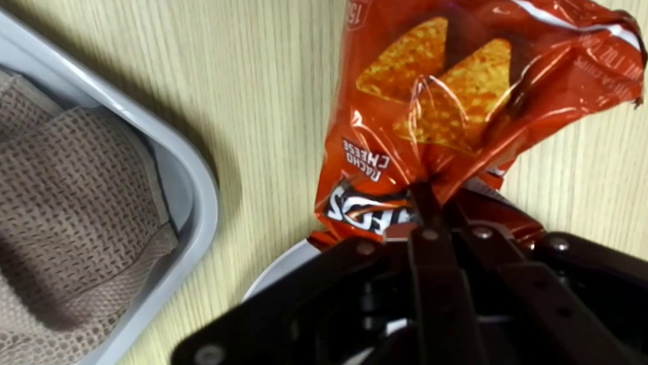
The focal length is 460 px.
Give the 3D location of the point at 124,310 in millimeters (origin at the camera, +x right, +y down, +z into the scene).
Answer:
(-108, 69, 260)

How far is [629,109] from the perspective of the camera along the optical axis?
252 millimetres

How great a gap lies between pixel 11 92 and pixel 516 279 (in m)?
0.27

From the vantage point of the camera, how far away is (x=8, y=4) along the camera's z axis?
0.25 meters

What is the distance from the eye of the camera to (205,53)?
0.843 ft

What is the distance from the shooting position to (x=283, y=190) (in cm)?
28.8

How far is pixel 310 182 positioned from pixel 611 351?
0.22 metres

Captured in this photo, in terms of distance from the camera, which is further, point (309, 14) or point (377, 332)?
point (309, 14)

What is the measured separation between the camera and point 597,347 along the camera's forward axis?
0.250ft

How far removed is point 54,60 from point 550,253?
24.9cm

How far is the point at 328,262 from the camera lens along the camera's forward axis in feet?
0.38

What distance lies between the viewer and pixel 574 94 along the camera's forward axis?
0.437 feet

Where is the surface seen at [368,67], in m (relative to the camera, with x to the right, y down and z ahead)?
(0.014, -0.037, 0.148)

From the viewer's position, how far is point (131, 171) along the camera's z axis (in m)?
0.26

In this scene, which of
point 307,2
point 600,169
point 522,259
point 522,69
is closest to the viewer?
point 522,259

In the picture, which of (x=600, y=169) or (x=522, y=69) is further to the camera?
(x=600, y=169)

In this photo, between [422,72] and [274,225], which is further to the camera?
[274,225]

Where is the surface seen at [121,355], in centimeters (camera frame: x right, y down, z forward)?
(-13.6, 11.6, 32.6)

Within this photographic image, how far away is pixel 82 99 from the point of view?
269 mm

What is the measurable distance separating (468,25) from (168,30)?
17.7cm

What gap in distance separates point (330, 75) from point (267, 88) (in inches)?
1.44

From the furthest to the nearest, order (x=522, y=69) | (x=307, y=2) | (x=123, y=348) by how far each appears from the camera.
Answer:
(x=123, y=348)
(x=307, y=2)
(x=522, y=69)

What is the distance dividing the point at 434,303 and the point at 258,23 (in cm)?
20.1
